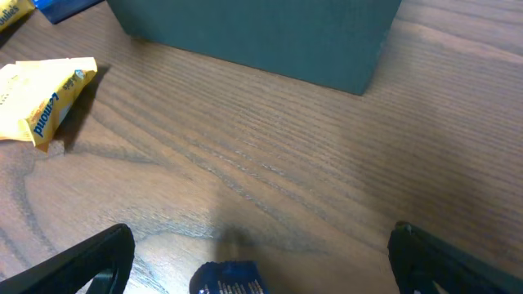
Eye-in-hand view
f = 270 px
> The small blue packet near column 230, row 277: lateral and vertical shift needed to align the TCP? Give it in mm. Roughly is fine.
left by 13 / down by 32
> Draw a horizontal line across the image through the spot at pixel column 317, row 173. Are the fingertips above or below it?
below
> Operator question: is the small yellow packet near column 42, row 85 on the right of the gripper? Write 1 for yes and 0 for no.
0
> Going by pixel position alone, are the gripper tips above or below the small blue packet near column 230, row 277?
above
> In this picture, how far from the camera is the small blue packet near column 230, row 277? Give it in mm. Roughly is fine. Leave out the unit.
118
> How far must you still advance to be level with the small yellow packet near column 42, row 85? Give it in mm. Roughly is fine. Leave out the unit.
103
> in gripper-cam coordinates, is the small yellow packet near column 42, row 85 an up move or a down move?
up
